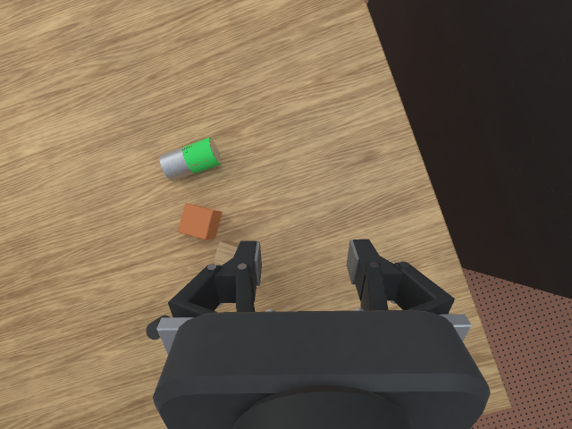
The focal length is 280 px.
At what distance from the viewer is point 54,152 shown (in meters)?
0.358

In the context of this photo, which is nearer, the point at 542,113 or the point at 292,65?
the point at 292,65

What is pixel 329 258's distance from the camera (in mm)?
326

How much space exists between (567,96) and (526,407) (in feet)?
3.284

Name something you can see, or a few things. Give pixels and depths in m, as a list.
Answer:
- battery (190, 159): 0.310 m
- cap (153, 330): 0.316 m
- cube (199, 222): 0.305 m

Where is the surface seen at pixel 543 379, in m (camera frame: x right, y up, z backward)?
(0.824, -0.527, -0.883)

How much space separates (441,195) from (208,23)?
0.754 m

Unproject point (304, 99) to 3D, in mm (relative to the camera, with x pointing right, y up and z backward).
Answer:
(22, 139, -335)

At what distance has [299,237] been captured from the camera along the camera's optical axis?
330mm

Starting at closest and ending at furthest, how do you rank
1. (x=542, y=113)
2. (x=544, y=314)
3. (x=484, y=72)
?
(x=542, y=113) → (x=484, y=72) → (x=544, y=314)

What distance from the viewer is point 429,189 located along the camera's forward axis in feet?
1.049

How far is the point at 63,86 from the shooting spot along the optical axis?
1.179ft

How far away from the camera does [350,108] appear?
0.330 metres

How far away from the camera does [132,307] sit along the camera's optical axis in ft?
1.125

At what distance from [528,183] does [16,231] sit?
0.807 m

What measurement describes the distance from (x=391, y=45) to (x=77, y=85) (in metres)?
0.820

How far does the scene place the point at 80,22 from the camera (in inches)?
14.19

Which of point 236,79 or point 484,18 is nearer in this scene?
point 236,79
